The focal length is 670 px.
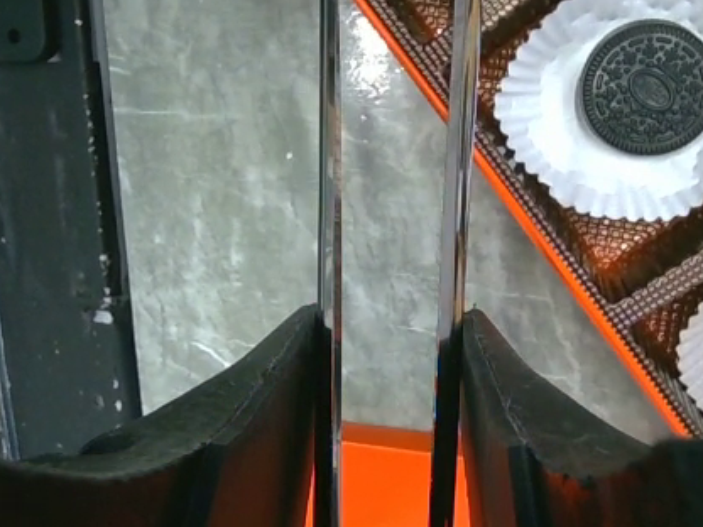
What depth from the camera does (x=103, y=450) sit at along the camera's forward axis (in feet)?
0.249

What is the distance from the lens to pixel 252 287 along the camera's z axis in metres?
0.297

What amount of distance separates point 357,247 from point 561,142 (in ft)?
0.308

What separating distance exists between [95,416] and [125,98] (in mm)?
152

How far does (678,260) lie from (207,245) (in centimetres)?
19.2

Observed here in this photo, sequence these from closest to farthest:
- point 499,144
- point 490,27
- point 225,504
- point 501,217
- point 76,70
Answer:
point 225,504
point 490,27
point 499,144
point 501,217
point 76,70

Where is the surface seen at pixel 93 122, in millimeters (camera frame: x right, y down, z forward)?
(-112, -62, 299)

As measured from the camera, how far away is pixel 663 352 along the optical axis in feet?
0.772

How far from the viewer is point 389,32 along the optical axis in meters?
0.202

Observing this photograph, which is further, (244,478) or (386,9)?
(386,9)

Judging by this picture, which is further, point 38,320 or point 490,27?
point 38,320

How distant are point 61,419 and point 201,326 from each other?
0.093 m

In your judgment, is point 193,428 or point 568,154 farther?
point 568,154

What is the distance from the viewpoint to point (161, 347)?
31.7cm

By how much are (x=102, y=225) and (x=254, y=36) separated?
0.111 m

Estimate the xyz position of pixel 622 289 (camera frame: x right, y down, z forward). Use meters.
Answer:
(0.090, 0.009, 0.214)

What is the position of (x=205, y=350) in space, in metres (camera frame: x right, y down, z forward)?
(-0.066, 0.039, 0.311)

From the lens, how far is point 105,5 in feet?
0.941

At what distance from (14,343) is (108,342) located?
51 mm

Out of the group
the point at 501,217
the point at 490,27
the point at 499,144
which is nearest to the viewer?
the point at 490,27

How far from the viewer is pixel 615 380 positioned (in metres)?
0.261

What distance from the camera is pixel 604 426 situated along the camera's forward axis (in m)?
0.080

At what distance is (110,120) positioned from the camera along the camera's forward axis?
299mm
